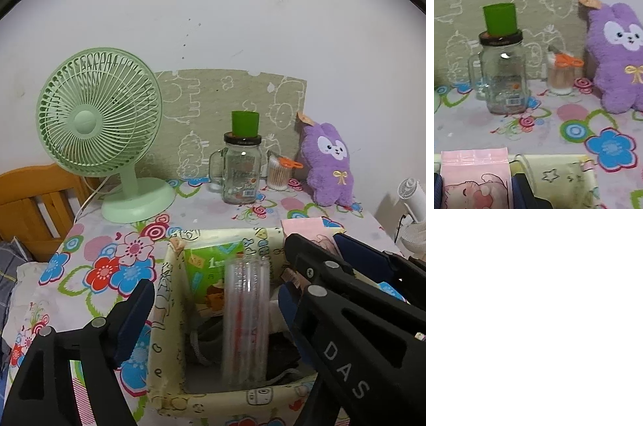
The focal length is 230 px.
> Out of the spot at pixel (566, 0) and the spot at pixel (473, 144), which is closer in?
The spot at pixel (473, 144)
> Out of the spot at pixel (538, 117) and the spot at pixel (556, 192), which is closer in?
The spot at pixel (556, 192)
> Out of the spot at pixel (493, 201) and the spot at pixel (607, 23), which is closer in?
The spot at pixel (493, 201)
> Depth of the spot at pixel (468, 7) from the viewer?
43.4 cm
